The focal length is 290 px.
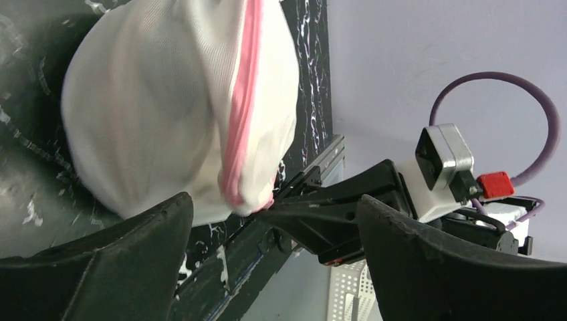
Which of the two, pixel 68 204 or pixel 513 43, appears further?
pixel 513 43

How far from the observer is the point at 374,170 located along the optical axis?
25.6 centimetres

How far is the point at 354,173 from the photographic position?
0.79 meters

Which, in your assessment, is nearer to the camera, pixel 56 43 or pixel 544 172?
pixel 56 43

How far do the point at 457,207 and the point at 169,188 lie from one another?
214 mm

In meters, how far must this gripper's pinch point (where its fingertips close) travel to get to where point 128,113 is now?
0.09

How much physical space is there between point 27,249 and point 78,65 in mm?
118

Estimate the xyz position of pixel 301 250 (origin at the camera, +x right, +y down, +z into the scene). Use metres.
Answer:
(0.045, 0.173, 0.573)

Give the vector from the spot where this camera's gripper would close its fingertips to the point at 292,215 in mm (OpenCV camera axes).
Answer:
(15, 27, 100)

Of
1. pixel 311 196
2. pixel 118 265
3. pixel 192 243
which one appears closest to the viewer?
pixel 118 265

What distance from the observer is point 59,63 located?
0.18m

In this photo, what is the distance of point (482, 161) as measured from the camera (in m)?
0.62

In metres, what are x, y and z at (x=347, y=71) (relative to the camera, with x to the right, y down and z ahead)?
(0.166, -0.220, 0.694)

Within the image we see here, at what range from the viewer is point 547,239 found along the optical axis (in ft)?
2.04

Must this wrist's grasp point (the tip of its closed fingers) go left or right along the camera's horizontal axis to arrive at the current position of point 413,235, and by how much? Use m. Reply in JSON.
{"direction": "right", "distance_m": 0.044}

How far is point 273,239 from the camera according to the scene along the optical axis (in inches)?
18.50

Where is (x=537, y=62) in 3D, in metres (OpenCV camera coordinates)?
(0.474, -0.184, 0.522)

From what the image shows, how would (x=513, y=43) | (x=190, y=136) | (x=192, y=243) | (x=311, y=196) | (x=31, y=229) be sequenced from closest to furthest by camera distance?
(x=190, y=136), (x=31, y=229), (x=311, y=196), (x=192, y=243), (x=513, y=43)

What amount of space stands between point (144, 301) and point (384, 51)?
0.68m

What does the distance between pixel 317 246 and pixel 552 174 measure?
603mm

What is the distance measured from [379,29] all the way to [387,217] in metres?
0.63

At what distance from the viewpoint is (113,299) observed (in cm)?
7.7

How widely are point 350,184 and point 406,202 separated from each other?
49 mm

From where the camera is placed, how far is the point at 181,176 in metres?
0.17

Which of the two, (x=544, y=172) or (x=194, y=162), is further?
(x=544, y=172)

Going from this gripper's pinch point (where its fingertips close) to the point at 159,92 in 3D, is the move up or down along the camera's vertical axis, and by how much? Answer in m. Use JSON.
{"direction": "up", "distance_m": 0.055}

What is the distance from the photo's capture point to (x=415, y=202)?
238 mm
